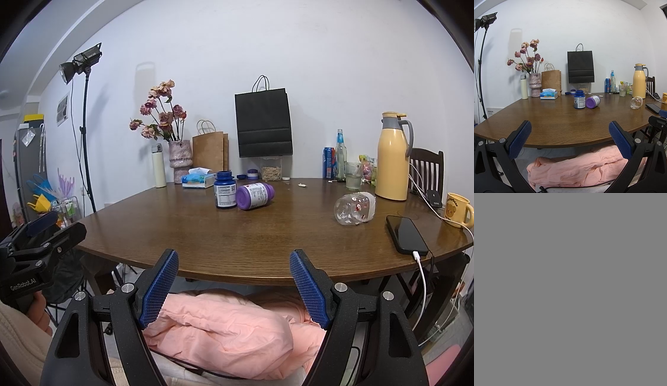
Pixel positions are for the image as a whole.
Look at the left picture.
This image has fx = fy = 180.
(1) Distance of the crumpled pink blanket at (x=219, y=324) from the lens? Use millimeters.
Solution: 208 mm
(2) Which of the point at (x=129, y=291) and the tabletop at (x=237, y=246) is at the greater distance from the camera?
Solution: the tabletop at (x=237, y=246)
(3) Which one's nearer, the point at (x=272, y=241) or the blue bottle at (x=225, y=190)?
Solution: the point at (x=272, y=241)
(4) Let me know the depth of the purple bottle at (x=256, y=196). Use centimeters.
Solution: 46.2 cm
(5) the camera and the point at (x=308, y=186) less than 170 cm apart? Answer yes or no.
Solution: yes
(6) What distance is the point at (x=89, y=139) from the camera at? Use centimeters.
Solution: 118.1 cm
